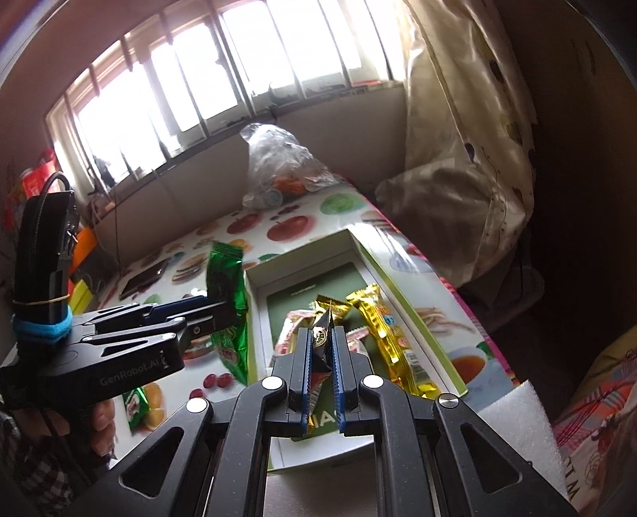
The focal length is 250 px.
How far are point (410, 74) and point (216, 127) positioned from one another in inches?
22.00

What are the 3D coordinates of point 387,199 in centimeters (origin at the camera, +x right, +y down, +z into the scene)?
(19.2, -19.8, 63.9)

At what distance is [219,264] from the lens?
0.549ft

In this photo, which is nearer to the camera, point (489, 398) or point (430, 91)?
point (489, 398)

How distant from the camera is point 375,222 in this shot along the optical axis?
367mm

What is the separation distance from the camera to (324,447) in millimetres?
152

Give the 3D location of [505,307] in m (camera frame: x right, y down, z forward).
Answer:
(0.502, 0.099, 0.506)

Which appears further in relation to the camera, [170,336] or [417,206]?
[417,206]

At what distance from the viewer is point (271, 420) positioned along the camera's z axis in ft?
0.208

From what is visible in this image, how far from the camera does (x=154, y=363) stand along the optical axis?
0.090 meters

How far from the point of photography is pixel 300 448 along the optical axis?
0.156m

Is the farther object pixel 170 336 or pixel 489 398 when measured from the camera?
pixel 489 398

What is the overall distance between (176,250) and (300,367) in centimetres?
61.9

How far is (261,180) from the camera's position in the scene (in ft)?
1.704

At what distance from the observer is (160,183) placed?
58.3 cm

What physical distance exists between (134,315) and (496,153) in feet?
2.107

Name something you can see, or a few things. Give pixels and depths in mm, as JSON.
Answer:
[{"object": "box", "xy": [414, 314], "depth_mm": 185}]

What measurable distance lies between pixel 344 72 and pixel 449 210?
0.471 m
